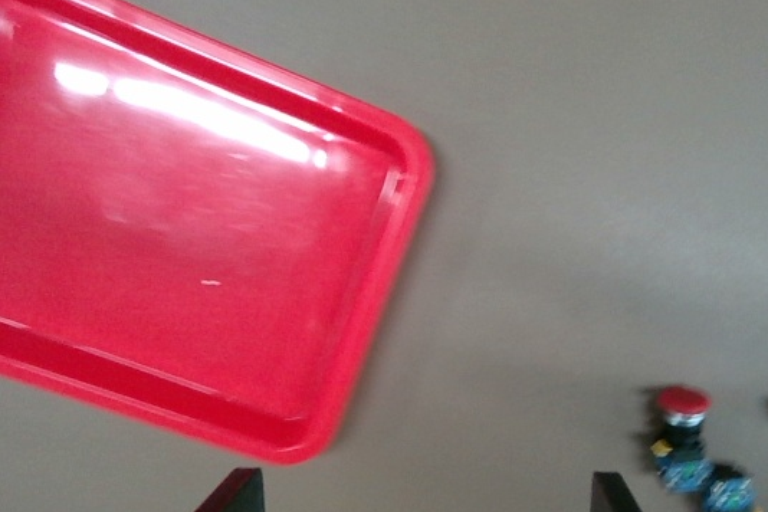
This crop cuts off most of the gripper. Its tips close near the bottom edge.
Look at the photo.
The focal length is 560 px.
Input: how to center the jaws on the red tray at (207, 209)? left or right, up or down, how much
a) left: 6.8 inches, then up: 4.0 inches
b) left: 6.8 inches, then down: 4.0 inches
c) right: 6.8 inches, then down: 4.0 inches
d) right: 6.8 inches, then up: 4.0 inches
Output: a)
Input: Compute the distance along the gripper's forward axis from the finger tips to the red tray at (207, 209).
a) 9.5 inches
b) 21.5 inches
c) 32.3 inches
d) 14.3 inches
Output: a)
